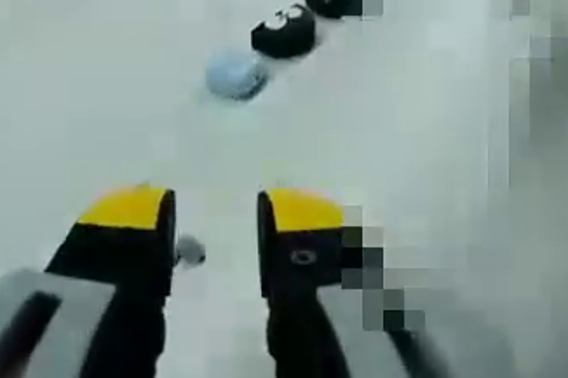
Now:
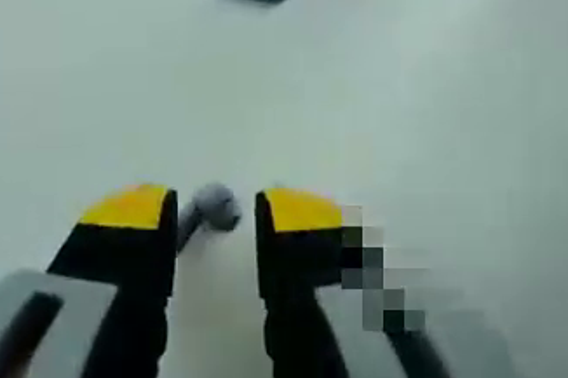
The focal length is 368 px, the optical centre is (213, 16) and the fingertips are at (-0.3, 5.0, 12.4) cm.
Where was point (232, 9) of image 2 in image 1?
[214, 104]
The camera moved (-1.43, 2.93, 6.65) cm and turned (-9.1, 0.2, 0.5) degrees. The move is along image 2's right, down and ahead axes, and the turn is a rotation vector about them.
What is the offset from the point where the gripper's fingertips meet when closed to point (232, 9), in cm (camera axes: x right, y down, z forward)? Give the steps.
Same point in image 1: (214, 104)
Lens distortion: small
Without the rotation = (214, 104) rotated by (9.1, -0.2, -0.5) degrees = (213, 44)
Disparity in y = 44 - 9 = 35 px
Pixels from centre = 44 - 16 = 28 px
Depth = (focal length × move down - pixels from centre × move ahead) / disparity = (368 × 2.93 - 28 × 6.65) / 35 = (1078.24 - 186.2) / 35 = 892.04 / 35 = 25.5 cm
Right of the camera = (x - centre x) × depth / focal length = (232 - 213) × 25.5 / 368 = 1.3 cm
Down from the camera = (y - centre y) × depth / focal length = (9 - 16) × 25.5 / 368 = -0.5 cm
From the fingertips = (right, down, depth) - fingertips = (1.3, -0.5, 25.5) - (-0.3, 5.0, 12.4) = (1.6, -5.5, 13.1) cm
Between the fingers? no
